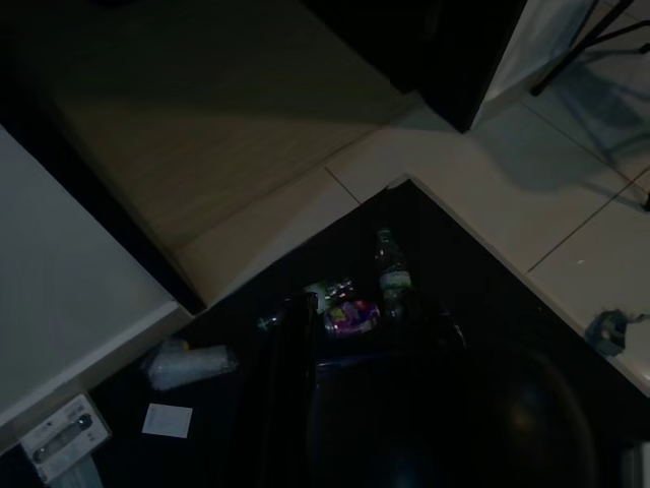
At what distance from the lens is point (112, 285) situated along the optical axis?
0.618 metres

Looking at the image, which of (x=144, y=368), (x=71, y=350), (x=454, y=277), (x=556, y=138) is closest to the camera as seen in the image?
(x=71, y=350)

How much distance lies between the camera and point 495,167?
3.304ft

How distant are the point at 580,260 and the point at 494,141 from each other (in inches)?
14.02

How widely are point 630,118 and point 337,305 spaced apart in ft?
3.039

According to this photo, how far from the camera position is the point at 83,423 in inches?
29.36

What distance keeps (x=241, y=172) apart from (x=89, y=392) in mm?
566

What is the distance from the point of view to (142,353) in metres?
0.806

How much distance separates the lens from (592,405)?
745 mm

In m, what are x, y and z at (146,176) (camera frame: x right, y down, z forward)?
(-0.439, -0.169, 1.022)

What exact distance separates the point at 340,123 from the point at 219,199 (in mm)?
372

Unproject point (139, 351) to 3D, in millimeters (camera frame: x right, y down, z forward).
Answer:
(-355, 203, 795)

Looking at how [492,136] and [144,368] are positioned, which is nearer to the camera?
[144,368]

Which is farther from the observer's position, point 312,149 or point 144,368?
point 312,149

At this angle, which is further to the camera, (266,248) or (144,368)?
(266,248)

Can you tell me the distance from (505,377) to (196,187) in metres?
0.998

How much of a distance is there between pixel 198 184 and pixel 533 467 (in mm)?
1013

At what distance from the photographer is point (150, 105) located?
113.7 cm

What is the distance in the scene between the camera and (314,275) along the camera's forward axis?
0.879 m

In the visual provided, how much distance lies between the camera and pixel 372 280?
2.860ft

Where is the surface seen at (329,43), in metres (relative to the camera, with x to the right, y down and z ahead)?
(0.013, -0.604, 1.239)

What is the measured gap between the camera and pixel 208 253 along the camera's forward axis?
91.4 cm

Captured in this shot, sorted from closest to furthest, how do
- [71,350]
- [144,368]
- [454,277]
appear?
[71,350], [144,368], [454,277]
